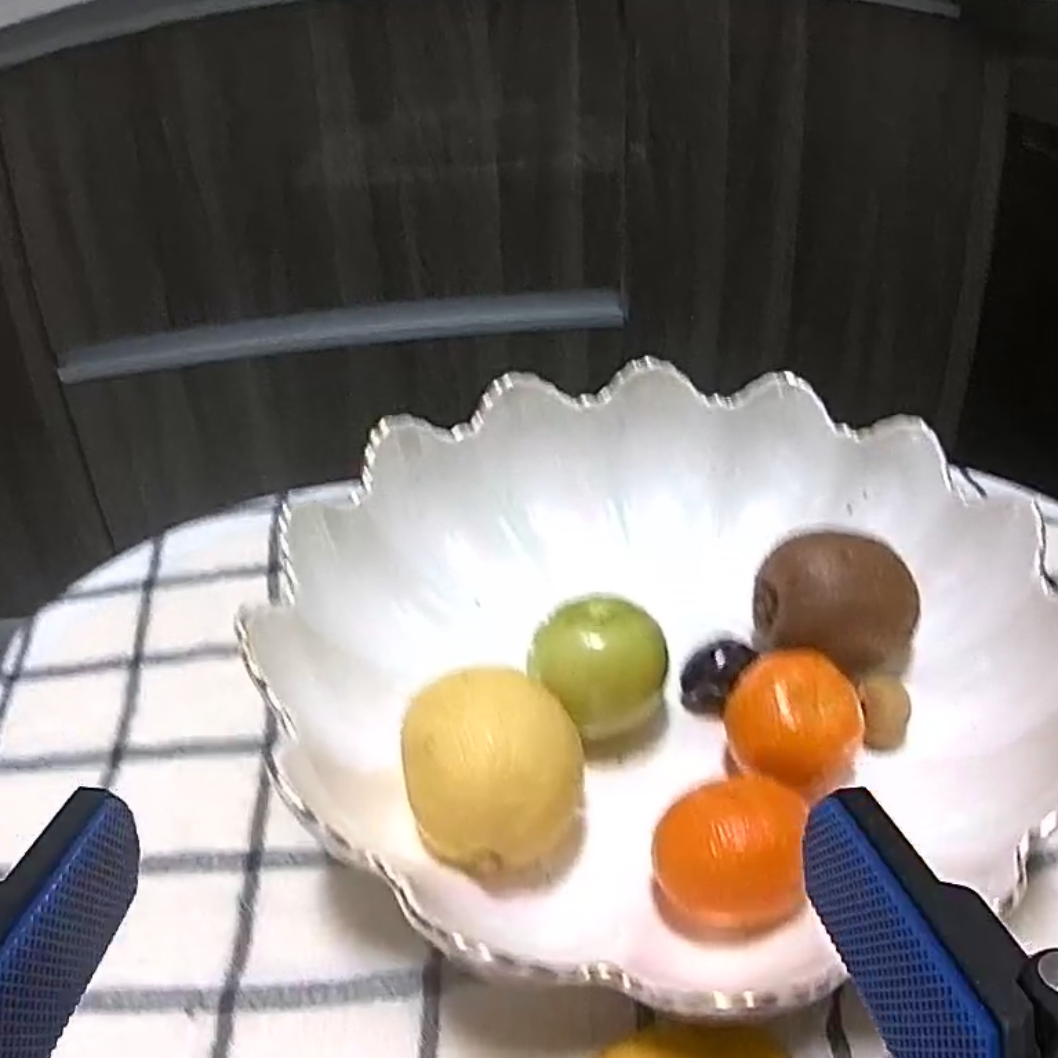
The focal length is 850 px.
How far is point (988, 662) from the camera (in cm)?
26.8
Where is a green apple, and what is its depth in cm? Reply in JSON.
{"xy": [599, 664], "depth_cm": 26.7}
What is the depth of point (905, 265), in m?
0.782
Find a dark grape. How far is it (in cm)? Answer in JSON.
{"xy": [716, 673], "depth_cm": 28.6}
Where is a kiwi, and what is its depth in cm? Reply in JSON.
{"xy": [836, 595], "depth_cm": 27.5}
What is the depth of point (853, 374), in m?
0.860
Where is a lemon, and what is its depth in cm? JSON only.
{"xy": [491, 770], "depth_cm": 22.6}
